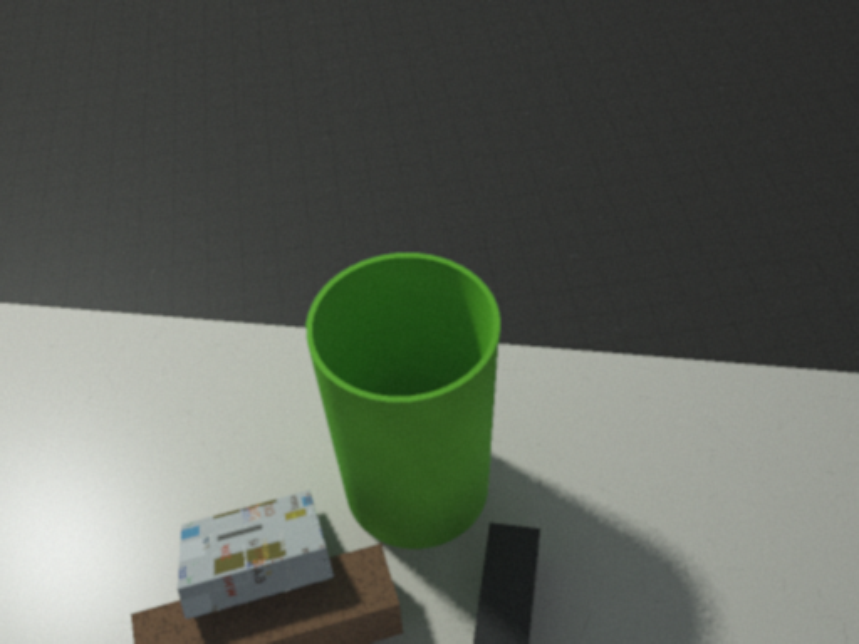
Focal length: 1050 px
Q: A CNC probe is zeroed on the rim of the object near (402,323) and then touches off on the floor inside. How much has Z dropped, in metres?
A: 0.148
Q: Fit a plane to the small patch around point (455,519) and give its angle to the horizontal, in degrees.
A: 88
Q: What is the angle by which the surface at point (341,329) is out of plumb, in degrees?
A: 2
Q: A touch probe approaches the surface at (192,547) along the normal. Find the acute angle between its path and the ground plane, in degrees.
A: 53
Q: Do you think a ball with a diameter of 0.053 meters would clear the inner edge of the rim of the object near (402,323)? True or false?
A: true
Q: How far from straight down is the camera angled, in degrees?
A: 40
